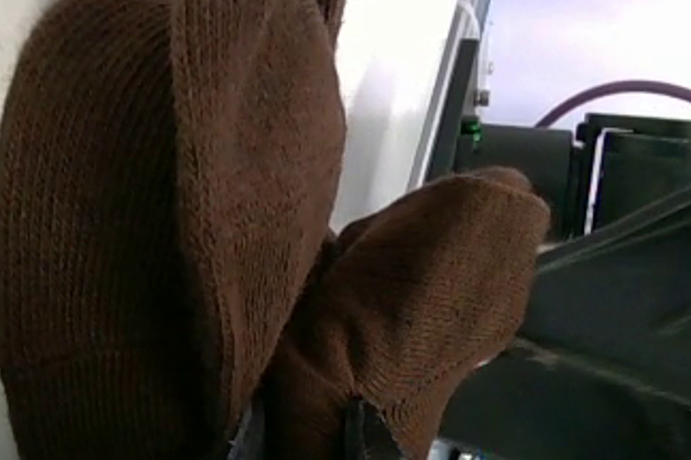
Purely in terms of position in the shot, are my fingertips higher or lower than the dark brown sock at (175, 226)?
Lower
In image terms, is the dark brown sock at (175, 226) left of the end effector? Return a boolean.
True
